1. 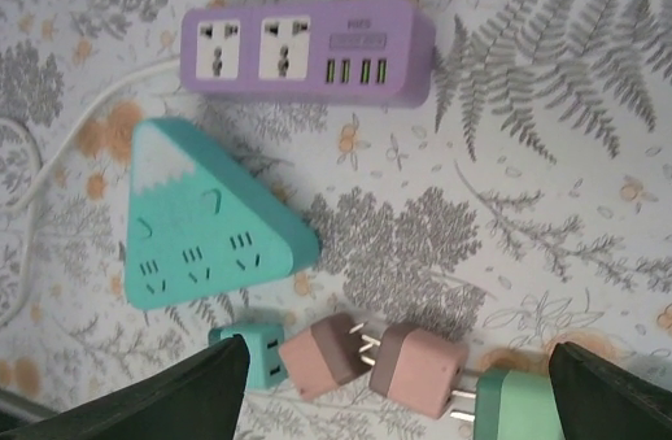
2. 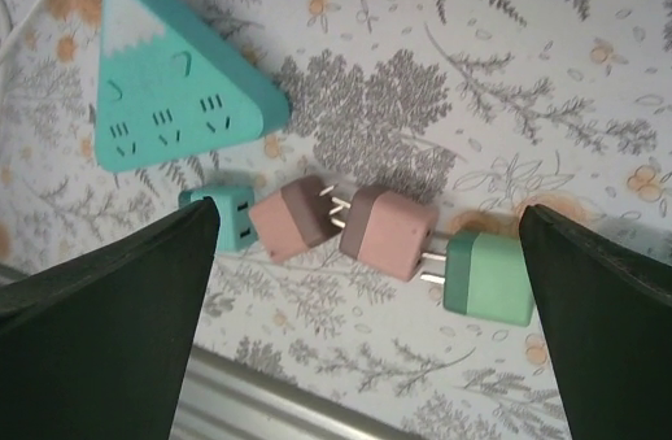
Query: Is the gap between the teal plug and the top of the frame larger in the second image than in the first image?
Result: no
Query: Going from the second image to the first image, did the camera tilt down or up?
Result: up
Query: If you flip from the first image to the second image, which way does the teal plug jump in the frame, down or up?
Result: up
